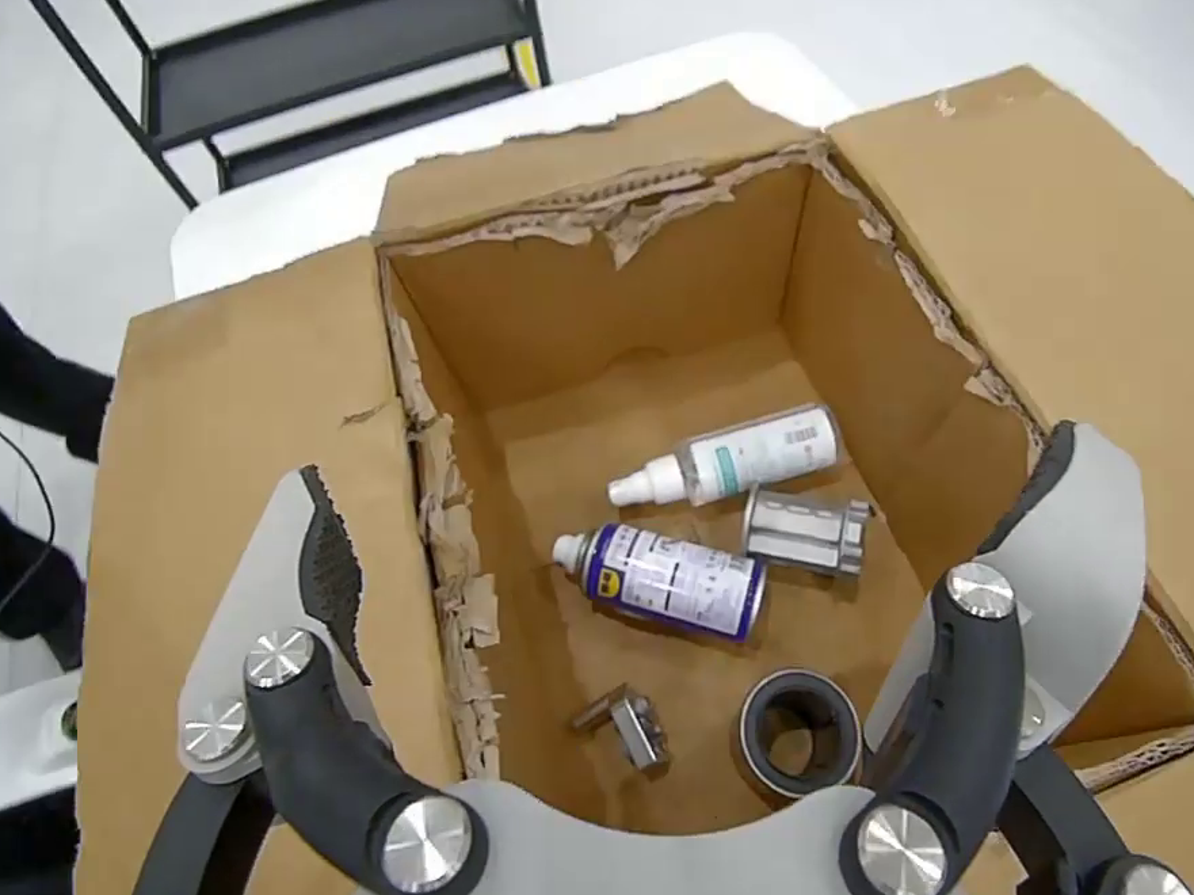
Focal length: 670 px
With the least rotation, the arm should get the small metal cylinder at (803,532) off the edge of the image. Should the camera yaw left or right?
left
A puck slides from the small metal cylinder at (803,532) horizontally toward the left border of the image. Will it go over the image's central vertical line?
yes
